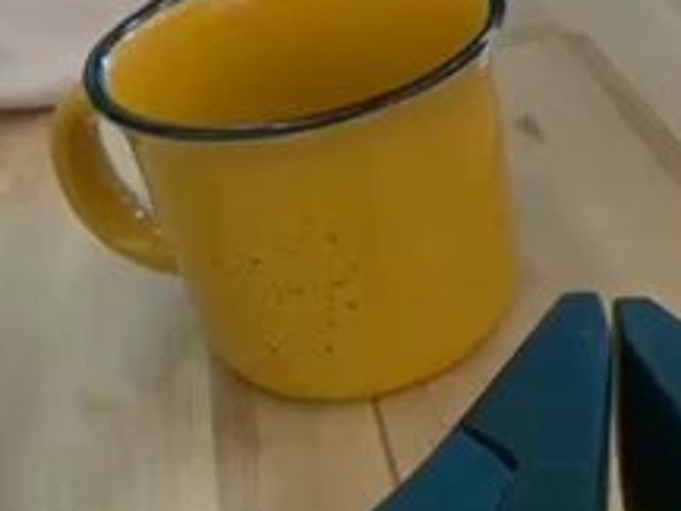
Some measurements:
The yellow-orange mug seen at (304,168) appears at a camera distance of 9.7 in.
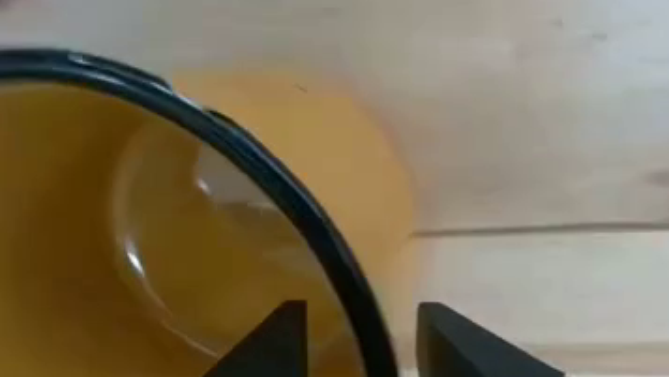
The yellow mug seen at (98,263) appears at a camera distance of 7.2 in.
